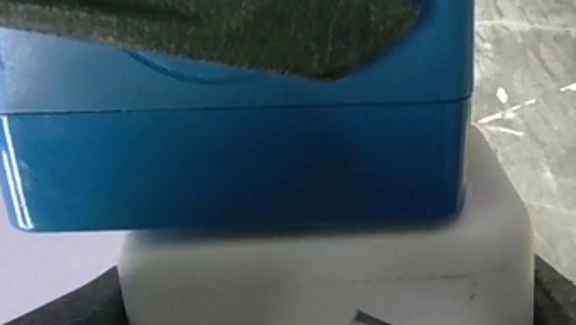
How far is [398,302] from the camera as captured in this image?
0.312ft

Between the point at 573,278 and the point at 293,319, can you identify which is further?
the point at 573,278

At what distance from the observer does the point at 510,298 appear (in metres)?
0.094

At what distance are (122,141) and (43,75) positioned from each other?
0.039ft

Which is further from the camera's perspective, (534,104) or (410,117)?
(534,104)

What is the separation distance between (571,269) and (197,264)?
29.0 cm

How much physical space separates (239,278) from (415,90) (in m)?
0.033

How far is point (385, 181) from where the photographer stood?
9.1cm

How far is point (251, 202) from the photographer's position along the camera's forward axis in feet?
0.307

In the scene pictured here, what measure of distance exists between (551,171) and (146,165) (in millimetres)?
287

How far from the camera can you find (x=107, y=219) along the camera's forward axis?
9.6cm

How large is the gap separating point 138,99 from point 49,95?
0.035ft

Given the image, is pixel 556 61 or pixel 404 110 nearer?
pixel 404 110

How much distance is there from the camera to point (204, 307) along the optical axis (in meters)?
0.098

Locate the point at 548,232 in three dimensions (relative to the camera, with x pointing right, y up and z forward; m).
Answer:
(0.129, -0.035, 0.350)

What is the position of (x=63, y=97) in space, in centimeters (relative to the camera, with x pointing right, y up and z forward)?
(-2.6, 0.8, 9.1)

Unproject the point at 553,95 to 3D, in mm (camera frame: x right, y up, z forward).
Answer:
(125, 31, 331)

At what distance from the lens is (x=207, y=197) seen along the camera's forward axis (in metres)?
0.094

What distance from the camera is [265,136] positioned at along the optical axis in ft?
0.295

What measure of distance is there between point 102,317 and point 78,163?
22 millimetres

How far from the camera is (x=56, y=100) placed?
92 mm
